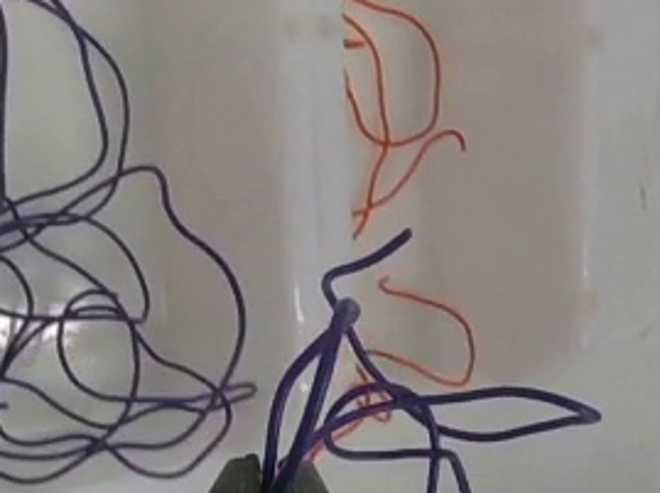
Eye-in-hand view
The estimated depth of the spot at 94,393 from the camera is 30.5 centimeters.
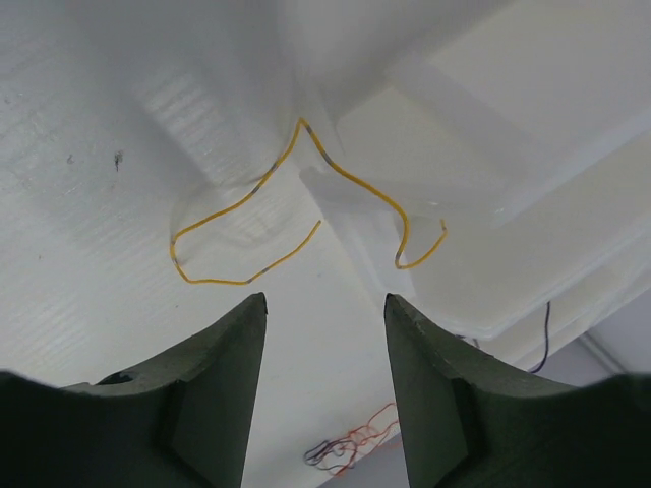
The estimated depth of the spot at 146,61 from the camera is 11.2 centimeters.
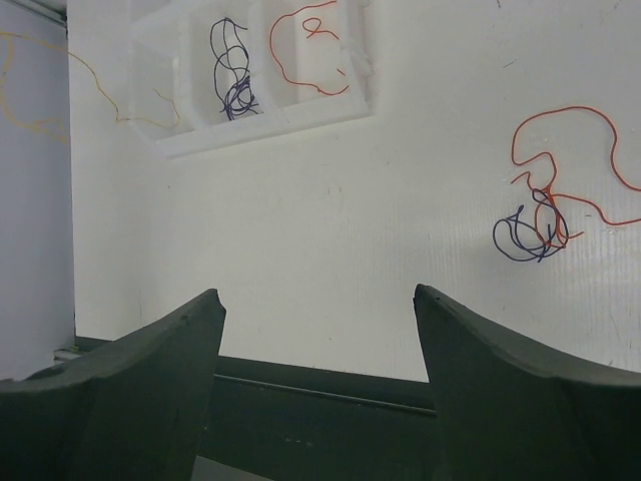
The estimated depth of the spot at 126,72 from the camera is 70.6 centimeters.
